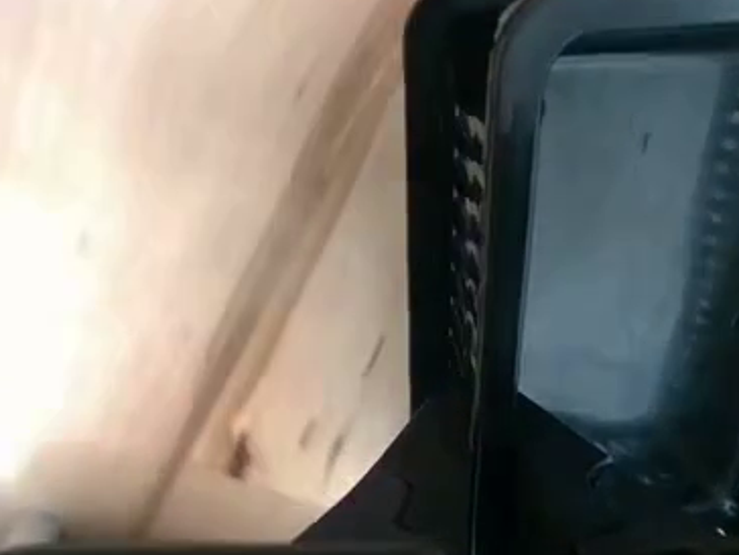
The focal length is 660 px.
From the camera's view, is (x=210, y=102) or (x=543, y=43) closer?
(x=543, y=43)

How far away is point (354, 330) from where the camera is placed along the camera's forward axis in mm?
171

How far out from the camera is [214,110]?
0.148 metres

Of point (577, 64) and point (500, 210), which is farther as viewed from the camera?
point (577, 64)

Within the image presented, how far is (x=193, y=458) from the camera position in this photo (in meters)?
0.188

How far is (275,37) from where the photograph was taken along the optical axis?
0.467 feet

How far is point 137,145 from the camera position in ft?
0.493

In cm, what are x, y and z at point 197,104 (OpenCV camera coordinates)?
(-3.7, -3.8, 14.7)

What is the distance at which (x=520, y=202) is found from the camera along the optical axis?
74mm

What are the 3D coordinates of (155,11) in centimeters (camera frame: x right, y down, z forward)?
(-4.4, -5.4, 13.9)

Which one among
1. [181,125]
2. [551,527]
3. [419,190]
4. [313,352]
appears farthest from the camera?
[313,352]

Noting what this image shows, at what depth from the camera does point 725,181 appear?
0.147 m

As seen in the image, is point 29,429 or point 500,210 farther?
point 29,429

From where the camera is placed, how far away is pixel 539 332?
15.9 centimetres

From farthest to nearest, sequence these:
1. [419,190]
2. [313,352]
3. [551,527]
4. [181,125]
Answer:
[313,352], [181,125], [419,190], [551,527]

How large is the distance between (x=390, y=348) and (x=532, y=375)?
0.123 ft

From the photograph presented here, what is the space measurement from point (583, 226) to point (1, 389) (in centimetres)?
15.3

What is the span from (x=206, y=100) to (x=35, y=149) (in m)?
0.039

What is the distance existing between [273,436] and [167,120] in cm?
8.8

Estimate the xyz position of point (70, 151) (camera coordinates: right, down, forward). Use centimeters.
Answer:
(-6.6, -2.8, 15.0)

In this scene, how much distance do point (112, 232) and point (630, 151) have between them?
120 millimetres

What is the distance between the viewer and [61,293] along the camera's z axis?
0.165 m
